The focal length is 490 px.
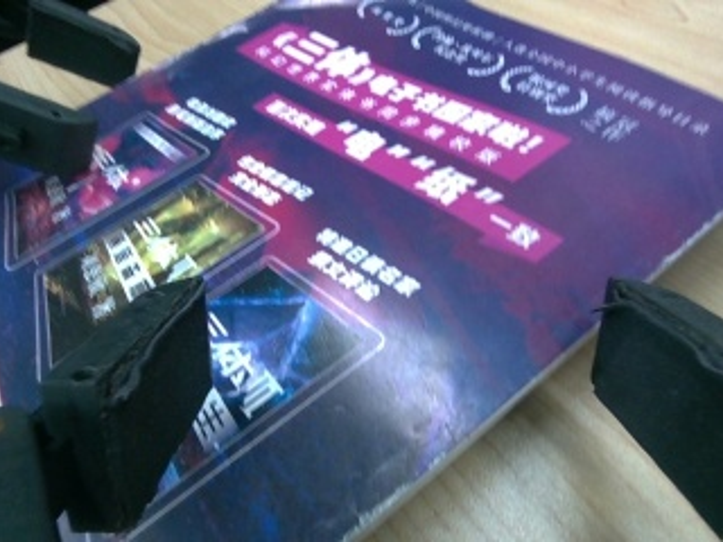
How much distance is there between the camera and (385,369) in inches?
4.33

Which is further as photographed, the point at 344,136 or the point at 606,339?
the point at 344,136

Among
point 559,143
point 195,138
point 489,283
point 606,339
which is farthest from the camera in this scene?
point 195,138

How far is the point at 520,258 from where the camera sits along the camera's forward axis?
0.398 ft

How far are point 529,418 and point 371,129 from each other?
98mm

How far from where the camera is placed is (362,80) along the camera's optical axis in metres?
0.175

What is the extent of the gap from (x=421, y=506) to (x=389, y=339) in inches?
1.67

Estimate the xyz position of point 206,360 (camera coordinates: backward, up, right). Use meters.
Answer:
(-0.090, -0.016, -0.028)

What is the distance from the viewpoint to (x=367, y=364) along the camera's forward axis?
0.111 metres

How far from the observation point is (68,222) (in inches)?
6.24

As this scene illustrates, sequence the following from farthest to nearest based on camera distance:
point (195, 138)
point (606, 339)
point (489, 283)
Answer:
point (195, 138), point (489, 283), point (606, 339)

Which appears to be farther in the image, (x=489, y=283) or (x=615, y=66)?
(x=615, y=66)

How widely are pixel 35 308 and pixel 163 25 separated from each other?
23.8 centimetres

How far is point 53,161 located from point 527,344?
0.159 m

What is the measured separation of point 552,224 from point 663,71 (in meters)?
0.124

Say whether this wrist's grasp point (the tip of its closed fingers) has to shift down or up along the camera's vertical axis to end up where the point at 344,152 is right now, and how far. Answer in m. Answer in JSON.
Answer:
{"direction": "up", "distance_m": 0.044}

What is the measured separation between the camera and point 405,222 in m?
0.134

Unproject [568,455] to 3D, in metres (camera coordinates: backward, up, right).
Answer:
(-0.120, -0.045, 0.051)

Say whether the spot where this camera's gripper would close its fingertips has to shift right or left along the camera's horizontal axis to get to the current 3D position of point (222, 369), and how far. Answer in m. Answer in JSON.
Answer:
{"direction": "left", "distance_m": 0.039}

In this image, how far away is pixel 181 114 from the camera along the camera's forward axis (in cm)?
18.2

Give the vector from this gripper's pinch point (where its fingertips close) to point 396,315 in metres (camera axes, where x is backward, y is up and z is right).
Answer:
(-0.005, -0.004, 0.000)

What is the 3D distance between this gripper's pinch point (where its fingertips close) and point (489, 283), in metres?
0.023

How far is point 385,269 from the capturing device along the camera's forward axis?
4.96 inches

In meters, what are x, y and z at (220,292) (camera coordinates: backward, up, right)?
(-0.131, -0.006, -0.038)

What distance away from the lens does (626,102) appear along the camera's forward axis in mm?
147

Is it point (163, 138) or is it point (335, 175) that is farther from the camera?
point (163, 138)

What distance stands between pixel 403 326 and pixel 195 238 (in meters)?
0.069
